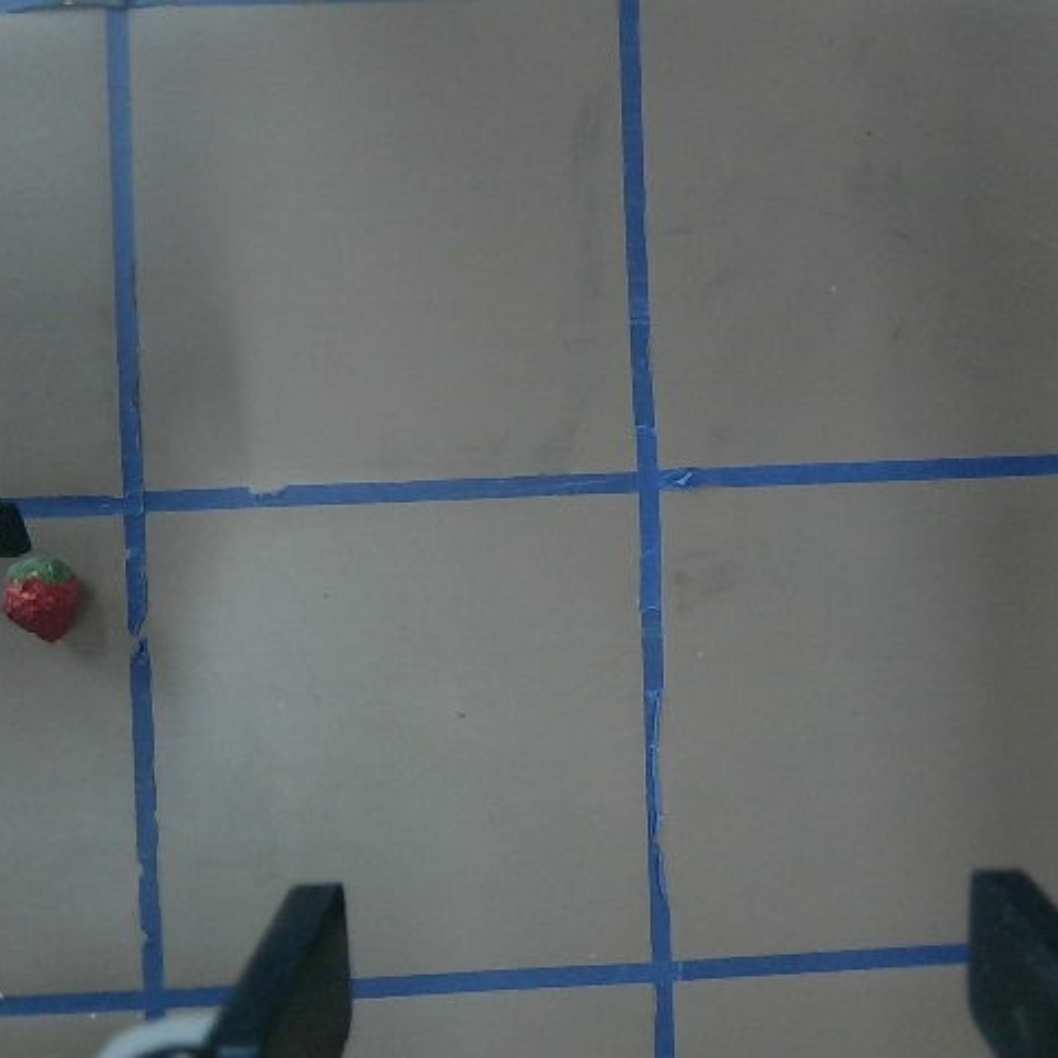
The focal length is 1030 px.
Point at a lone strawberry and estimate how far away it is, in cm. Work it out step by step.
Position in the image: (45, 598)
Endpoints: (34, 633), (50, 555)
Size in the image = sqrt((50 - 34)^2 + (633 - 555)^2) = 80 px
True size: about 3.5 cm
Distance from the camera = focal length * true size / size in the image = 1030 * 3.5 / 80 = 45.1 cm
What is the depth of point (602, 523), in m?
0.490
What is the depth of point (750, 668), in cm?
49.4
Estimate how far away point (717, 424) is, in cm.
49.0
